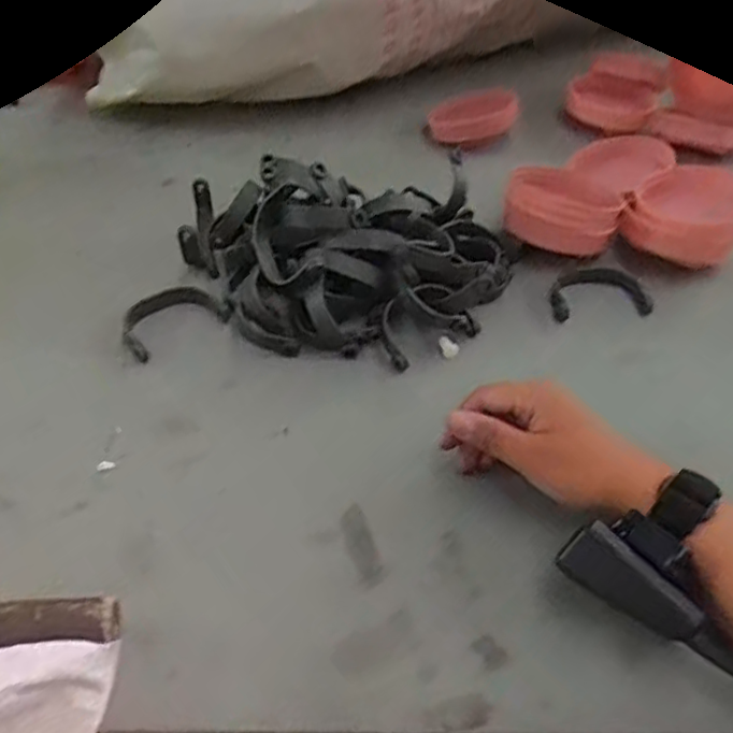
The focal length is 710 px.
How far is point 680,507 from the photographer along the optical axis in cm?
36.9

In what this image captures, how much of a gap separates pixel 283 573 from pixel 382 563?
5.7 centimetres

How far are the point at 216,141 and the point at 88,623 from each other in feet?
1.823

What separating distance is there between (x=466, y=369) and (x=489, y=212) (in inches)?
13.91

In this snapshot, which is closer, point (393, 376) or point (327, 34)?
point (393, 376)

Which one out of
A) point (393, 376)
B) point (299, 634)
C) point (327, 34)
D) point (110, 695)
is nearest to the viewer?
point (110, 695)

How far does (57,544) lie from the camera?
0.405 m

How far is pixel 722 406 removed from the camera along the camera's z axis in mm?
798

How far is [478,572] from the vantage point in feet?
1.306

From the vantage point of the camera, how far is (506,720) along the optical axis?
34.6cm

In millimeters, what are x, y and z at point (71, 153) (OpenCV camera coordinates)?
(-303, -219, 733)

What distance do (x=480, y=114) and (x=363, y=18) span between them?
0.595ft

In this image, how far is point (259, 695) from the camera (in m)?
0.360

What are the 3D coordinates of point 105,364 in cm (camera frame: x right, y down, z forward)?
(-18.4, -0.1, 50.5)

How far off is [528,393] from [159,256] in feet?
1.080

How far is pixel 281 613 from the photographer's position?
390 millimetres

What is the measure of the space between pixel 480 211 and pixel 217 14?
0.353 meters

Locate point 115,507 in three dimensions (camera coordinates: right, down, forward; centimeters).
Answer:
(-15.0, 8.5, 42.7)

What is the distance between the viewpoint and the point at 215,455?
0.457 m

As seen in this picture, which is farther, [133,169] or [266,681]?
[133,169]

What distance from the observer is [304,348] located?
525 mm

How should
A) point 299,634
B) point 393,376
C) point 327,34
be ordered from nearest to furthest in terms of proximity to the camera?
point 299,634 < point 393,376 < point 327,34
